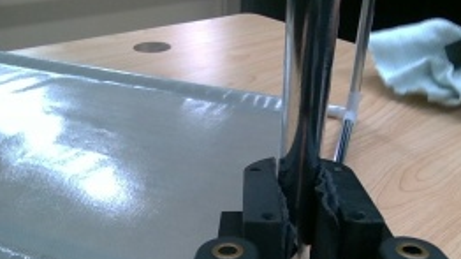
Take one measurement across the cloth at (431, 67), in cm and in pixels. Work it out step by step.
Actual size ≈ 7.8 cm
Edge pixels: (425, 95), (443, 19)
Apparent size = √((443 - 425)² + (95 - 19)²) = 78 px
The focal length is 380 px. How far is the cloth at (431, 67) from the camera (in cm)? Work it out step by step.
Distance from the camera = focal length · actual size / apparent size = 380 · 7.8 / 78 = 38.0 cm
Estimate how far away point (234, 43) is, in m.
0.537
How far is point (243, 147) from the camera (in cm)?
30.6
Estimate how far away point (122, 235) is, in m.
0.221
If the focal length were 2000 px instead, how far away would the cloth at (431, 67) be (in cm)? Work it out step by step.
Distance from the camera = focal length · actual size / apparent size = 2000 · 7.8 / 78 = 200.0 cm
